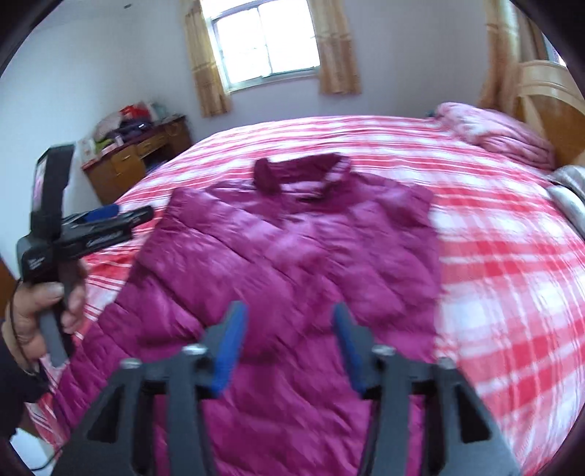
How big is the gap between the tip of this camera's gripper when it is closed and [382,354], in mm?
64

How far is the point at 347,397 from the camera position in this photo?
138mm

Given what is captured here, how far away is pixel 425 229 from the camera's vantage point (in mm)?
220

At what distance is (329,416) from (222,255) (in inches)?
7.33

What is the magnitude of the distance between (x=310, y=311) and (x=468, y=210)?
334 millimetres

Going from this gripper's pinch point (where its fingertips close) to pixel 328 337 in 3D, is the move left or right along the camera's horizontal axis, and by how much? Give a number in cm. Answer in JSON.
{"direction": "right", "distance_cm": 3.6}

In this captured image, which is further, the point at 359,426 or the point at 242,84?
the point at 242,84

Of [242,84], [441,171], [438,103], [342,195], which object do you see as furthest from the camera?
[242,84]

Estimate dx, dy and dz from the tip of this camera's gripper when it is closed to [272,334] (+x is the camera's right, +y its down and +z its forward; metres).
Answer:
(-0.012, 0.036, 0.058)

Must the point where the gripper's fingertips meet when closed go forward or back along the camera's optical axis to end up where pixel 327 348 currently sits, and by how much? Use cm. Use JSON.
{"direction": "forward", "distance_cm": 4.3}

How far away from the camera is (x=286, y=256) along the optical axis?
0.23 metres

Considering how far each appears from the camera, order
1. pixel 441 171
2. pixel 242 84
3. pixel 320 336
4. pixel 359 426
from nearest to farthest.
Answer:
1. pixel 359 426
2. pixel 320 336
3. pixel 441 171
4. pixel 242 84

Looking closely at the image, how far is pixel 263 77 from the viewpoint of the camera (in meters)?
1.68

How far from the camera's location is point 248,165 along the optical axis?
60.1cm

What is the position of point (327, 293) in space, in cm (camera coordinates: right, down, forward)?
(4.1, 4.1, 21.1)

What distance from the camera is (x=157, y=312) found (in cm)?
19.6

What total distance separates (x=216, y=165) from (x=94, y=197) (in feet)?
6.03

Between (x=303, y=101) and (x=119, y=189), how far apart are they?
177.6cm

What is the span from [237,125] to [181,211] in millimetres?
2091

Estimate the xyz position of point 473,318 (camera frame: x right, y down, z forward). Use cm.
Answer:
(19.5, 7.0, 16.5)

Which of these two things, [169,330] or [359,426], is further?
[169,330]

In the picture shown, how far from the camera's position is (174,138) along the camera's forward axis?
75.99 inches

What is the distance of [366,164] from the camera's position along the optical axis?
0.48 metres

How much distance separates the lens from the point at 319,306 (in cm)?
20.2

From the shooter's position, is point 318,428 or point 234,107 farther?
point 234,107

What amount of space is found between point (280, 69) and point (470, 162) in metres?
1.95

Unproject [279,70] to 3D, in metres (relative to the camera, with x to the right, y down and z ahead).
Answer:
(-0.046, -1.687, 1.622)
